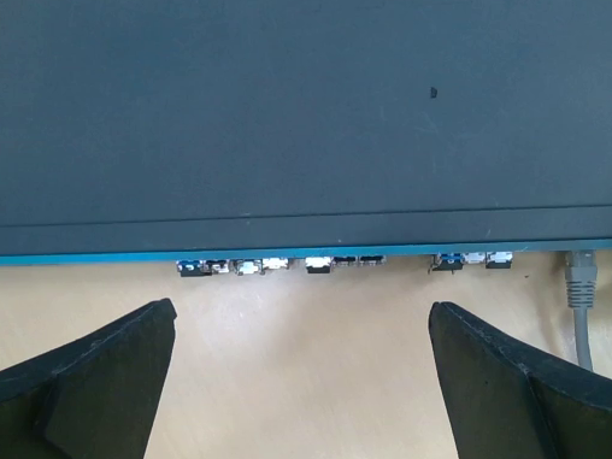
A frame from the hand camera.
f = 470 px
<question>What's the range from the camera to the spot at (323, 366)? (Unit: cm) Leave out the unit.</question>
<answer>26.8</answer>
<question>what is distance of the grey plug seen at (583, 281) to the camera
(Unit: cm) Leave out the unit.</question>
<answer>23.0</answer>
<question>How far back from the lens is the spot at (119, 445)? (Unit: cm) Leave out the unit.</question>
<answer>11.1</answer>
<question>Which one is closer up, the spot at (219, 148) or the spot at (436, 313)?</question>
<answer>spot at (436, 313)</answer>
<question>Estimate the real-world distance between the grey plug seen at (583, 281) and the spot at (395, 192). (Unit: cm) Leave out the unit.</question>
<answer>10.5</answer>
<question>How distant is the spot at (436, 313) from the spot at (393, 45)? (Unit: cm) Leave out the unit.</question>
<answer>14.9</answer>
